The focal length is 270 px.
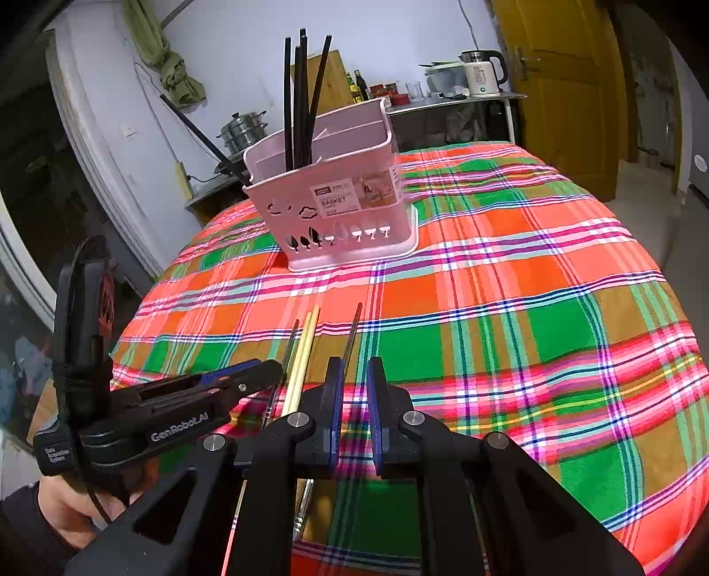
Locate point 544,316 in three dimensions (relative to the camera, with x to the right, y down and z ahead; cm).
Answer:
(13.2, 1.3, 15.3)

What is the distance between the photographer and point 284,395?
0.184 meters

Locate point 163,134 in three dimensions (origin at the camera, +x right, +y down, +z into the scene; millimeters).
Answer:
(-1064, -917, 1049)

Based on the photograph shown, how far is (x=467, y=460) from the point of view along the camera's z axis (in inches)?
2.44

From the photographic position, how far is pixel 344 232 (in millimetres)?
256

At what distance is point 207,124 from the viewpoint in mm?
1336

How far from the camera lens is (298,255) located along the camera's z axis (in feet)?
0.946

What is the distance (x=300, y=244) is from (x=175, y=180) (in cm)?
141.4

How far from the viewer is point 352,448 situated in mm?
143

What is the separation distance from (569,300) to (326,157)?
24.4 centimetres

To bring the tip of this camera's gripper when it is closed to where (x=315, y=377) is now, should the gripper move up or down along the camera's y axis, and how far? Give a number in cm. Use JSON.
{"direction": "down", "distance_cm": 2.1}

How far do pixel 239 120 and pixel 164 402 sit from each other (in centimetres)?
148.7

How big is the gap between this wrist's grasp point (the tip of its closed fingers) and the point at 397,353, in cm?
5.9

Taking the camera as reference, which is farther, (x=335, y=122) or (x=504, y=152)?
(x=504, y=152)

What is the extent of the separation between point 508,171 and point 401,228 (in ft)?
0.680

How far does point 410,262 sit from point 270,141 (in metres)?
0.212

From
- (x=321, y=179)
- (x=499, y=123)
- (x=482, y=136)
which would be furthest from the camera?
(x=482, y=136)

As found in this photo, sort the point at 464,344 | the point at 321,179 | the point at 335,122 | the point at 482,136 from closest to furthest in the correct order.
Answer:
the point at 464,344 → the point at 321,179 → the point at 335,122 → the point at 482,136

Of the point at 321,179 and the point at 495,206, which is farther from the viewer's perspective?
the point at 495,206

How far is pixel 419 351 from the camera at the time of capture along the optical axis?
176 mm

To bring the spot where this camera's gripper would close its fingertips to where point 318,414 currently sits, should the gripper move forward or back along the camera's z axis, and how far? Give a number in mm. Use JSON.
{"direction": "back", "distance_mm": 47}

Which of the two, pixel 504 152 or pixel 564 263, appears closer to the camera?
pixel 564 263

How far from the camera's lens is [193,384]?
0.555 feet

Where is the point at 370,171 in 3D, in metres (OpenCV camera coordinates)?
(0.014, -0.101, 0.202)

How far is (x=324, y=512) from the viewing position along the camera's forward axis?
0.117 metres

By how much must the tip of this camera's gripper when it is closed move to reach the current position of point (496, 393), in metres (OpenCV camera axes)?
(0.083, 0.019, 0.006)

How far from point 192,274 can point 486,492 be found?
0.462 metres
